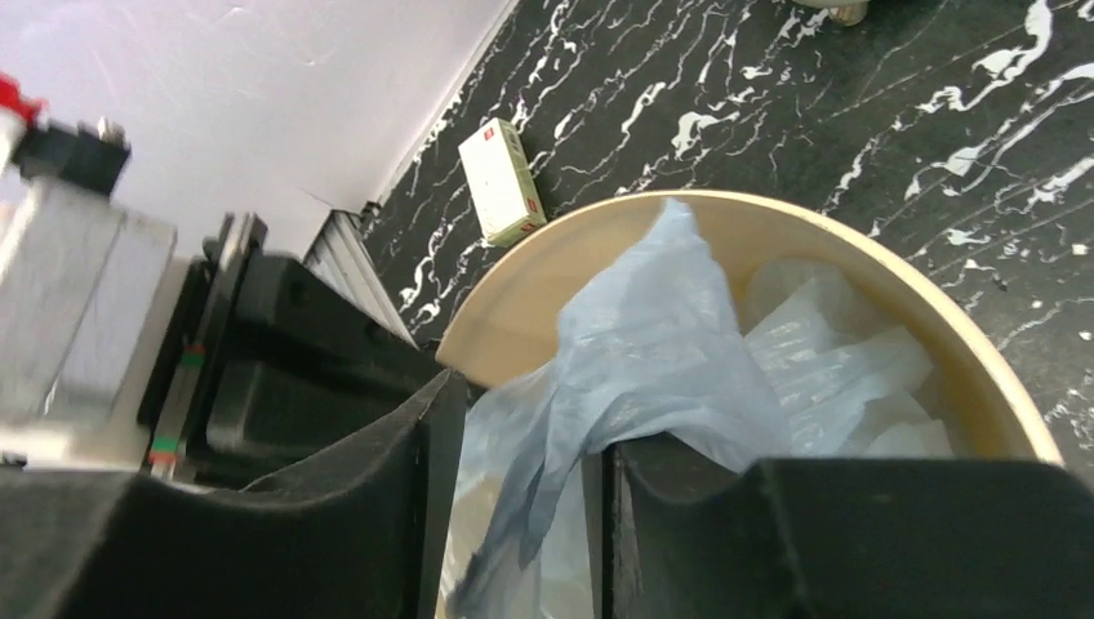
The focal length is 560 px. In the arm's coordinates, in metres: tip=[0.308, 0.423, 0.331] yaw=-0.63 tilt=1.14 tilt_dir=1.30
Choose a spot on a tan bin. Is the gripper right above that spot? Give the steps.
Tan bin: pixel (499, 342)
Where the gripper would land: (799, 388)
Error right in the image ≈ -0.082 m
Error up in the image ≈ 0.022 m
Image right, in the arm's axes = (cos(yaw), sin(yaw)) = (cos(-0.63), sin(-0.63)) = (0.808, -0.589)
Image up, in the arm's axes = (-sin(yaw), cos(yaw)) = (0.589, 0.808)
Move = error right × image right + error up × image up = -0.082 × (0.808, -0.589) + 0.022 × (0.589, 0.808) = (-0.053, 0.066) m
Goal = tip + move = (0.308, 0.423) + (-0.053, 0.066) = (0.255, 0.489) m
Distance to move = √((-0.053)² + 0.066²) = 0.085 m
Lined up (within 0.02 m)? 0.085 ≥ 0.02, so no
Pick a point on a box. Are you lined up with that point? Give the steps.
Box: pixel (492, 151)
Where the gripper would land: (799, 388)
Error right in the image ≈ -0.250 m
Error up in the image ≈ 0.230 m
Image right, in the arm's axes = (cos(yaw), sin(yaw)) = (cos(-0.63), sin(-0.63)) = (0.808, -0.589)
Image up, in the arm's axes = (-sin(yaw), cos(yaw)) = (0.589, 0.808)
Move = error right × image right + error up × image up = -0.250 × (0.808, -0.589) + 0.230 × (0.589, 0.808) = (-0.067, 0.333) m
Goal = tip + move = (0.308, 0.423) + (-0.067, 0.333) = (0.241, 0.756) m
Distance to move = √((-0.067)² + 0.333²) = 0.340 m
Lined up (within 0.02 m)? 0.340 ≥ 0.02, so no
